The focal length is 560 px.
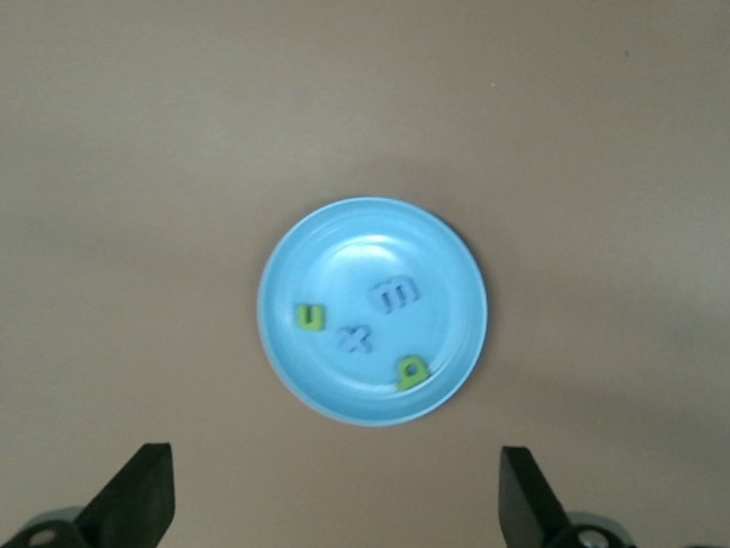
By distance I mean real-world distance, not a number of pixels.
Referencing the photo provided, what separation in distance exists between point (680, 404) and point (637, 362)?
0.164 ft

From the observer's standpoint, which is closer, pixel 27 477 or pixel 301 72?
pixel 301 72

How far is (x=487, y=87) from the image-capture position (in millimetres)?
470

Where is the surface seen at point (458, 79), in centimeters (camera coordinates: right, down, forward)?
(8.1, -16.7, 47.4)

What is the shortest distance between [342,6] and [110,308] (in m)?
0.362

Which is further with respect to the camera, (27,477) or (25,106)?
(27,477)

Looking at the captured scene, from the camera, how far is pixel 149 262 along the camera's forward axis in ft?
1.770

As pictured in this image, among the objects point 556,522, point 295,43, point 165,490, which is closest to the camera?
point 556,522

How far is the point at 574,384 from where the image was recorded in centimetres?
48.1

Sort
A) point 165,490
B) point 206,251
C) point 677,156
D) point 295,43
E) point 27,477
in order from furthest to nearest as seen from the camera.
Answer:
point 27,477
point 206,251
point 295,43
point 677,156
point 165,490

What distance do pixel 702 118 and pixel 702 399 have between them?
9.24 inches

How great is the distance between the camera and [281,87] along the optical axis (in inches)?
19.73

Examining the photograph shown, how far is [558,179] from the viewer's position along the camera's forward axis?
46.7cm

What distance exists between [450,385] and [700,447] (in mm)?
219

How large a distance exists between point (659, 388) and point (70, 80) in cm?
61.1

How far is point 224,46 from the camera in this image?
1.662 feet

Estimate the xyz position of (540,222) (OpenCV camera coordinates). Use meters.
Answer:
(0.150, -0.044, 0.473)

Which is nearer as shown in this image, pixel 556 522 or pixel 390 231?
pixel 556 522

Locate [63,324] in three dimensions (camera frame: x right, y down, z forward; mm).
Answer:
(-305, 51, 562)

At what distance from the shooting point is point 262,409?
53.3 cm

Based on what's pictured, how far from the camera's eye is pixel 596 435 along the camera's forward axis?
48.1 cm

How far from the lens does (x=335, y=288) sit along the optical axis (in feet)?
1.647

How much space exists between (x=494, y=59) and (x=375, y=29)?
107 millimetres
